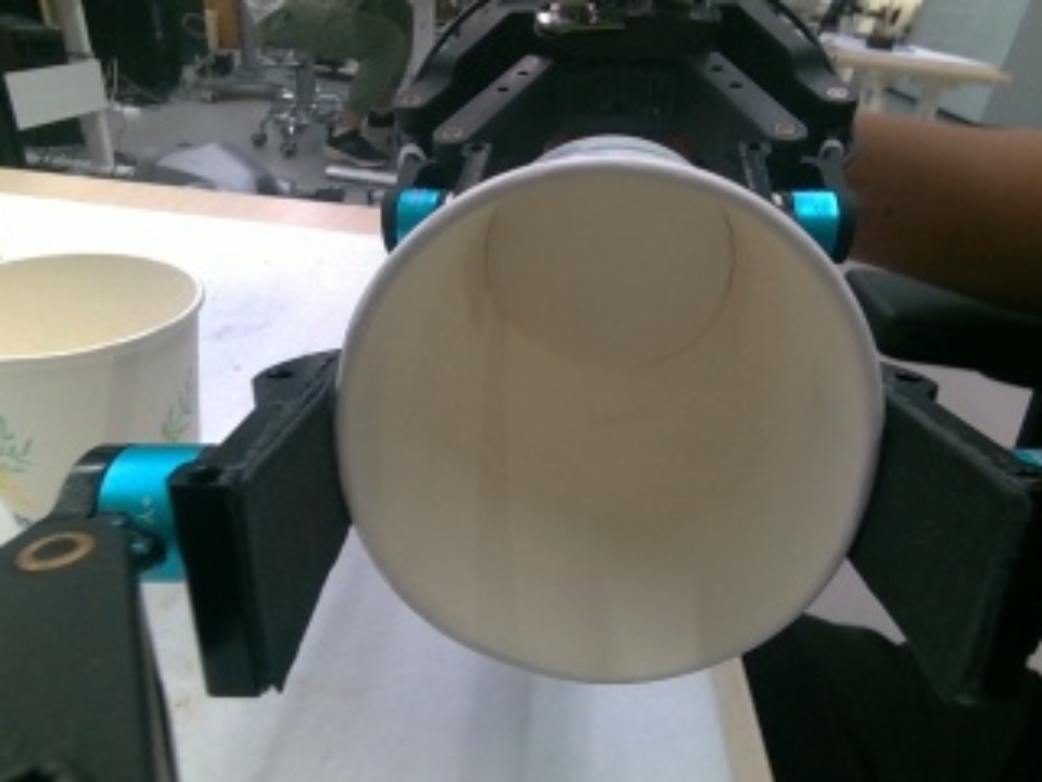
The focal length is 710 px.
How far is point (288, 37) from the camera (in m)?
2.663
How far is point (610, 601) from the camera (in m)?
0.108
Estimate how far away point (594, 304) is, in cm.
13.9
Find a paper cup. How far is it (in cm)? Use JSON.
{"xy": [610, 402], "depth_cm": 14.3}
